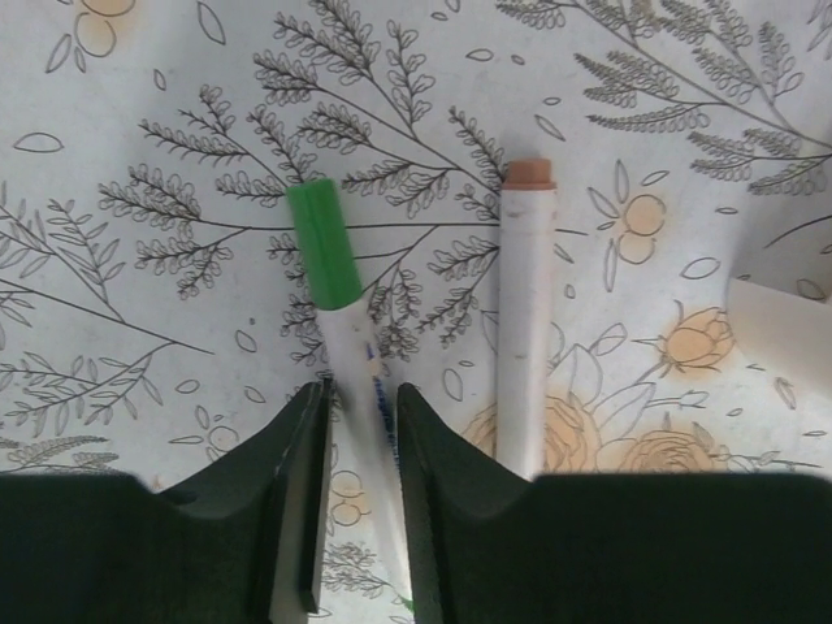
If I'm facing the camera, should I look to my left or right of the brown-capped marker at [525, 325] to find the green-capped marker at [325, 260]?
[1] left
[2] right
[2] right

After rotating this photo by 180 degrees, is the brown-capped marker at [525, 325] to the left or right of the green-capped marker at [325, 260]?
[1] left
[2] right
[1] left

